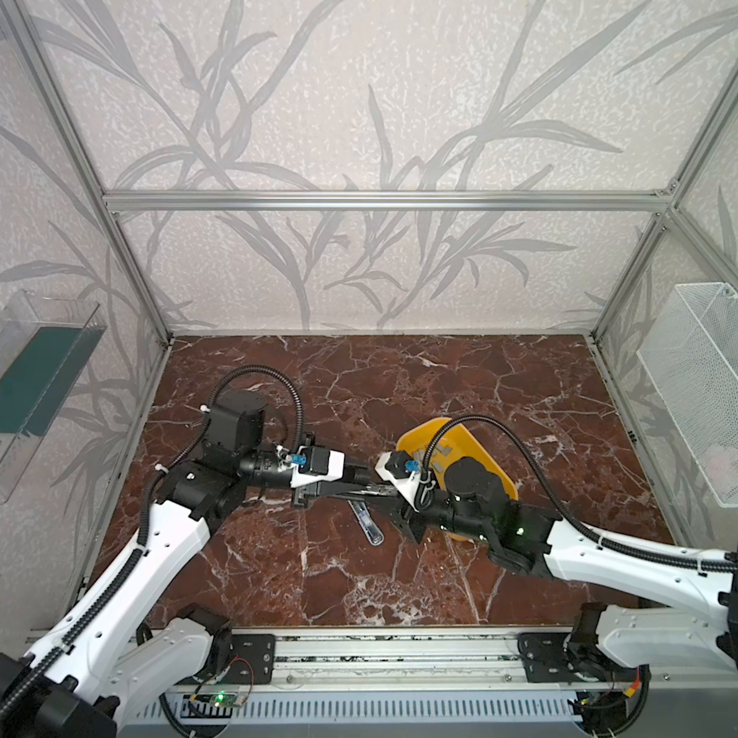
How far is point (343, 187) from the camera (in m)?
0.968
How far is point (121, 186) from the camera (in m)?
0.949
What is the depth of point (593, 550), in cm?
52.7
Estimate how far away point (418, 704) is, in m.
0.720
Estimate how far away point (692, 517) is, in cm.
94.7
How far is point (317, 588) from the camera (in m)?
0.830
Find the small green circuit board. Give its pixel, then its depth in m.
(222, 697), 0.723 m
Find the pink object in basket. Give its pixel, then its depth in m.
(723, 463), 0.745 m
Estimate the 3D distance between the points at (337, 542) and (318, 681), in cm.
22.4
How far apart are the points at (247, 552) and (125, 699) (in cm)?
39.8
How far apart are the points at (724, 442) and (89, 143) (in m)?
1.300
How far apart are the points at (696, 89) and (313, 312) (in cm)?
90.7
